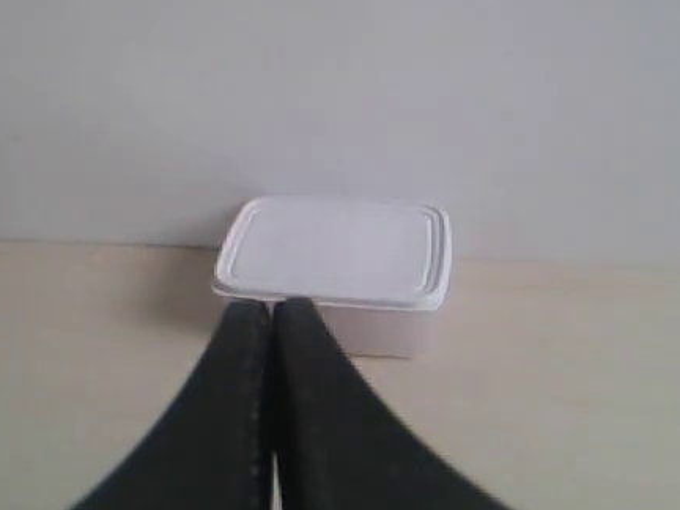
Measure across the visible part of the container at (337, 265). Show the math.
Actual size ≈ 18.7 cm
Edges: (216, 263), (448, 284)
Size in pixels = √((448 - 216)² + (284 - 263)²) = 233 px
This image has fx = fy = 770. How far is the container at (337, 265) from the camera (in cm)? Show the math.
Depth = focal length × actual size / size in pixels = 770 × 18.7 / 233 = 61.8 cm
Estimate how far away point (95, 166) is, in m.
0.72
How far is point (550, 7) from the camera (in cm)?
55.0
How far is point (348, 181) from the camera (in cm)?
67.4
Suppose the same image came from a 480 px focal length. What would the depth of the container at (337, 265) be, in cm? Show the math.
Depth = focal length × actual size / size in pixels = 480 × 18.7 / 233 = 38.5 cm
